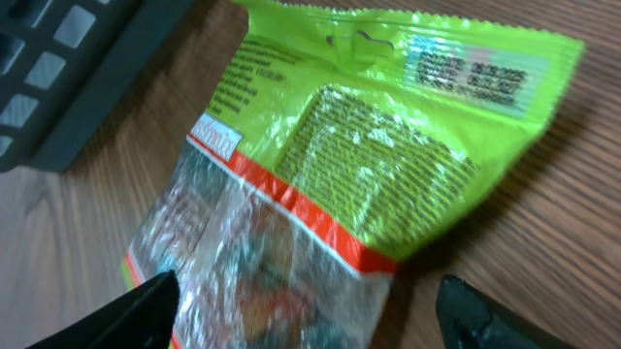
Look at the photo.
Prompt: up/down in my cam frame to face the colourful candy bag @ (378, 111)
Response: In the gripper's camera frame, the direction toward the colourful candy bag @ (378, 111) is up.

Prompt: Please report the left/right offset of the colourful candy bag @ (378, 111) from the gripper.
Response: Taken left-right from the claw, the colourful candy bag @ (378, 111) is located 1.0 inches right.

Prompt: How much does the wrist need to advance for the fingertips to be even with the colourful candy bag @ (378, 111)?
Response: Ignoring sideways offset, the colourful candy bag @ (378, 111) is ahead of the fingertips along the gripper's axis by 1.4 inches.

